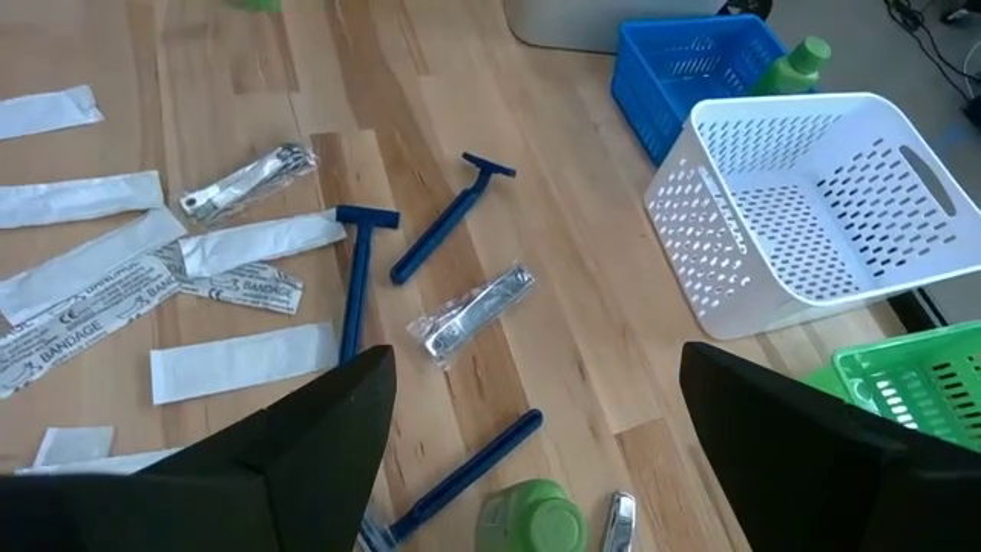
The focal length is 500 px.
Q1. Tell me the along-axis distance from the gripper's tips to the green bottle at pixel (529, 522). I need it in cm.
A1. 3.9

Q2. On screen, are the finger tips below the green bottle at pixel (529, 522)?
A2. no

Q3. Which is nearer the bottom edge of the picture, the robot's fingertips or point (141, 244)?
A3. the robot's fingertips

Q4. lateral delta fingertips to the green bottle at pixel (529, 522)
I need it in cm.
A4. left: 0.1

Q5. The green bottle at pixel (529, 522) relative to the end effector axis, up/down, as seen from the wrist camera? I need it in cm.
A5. down: 8.8

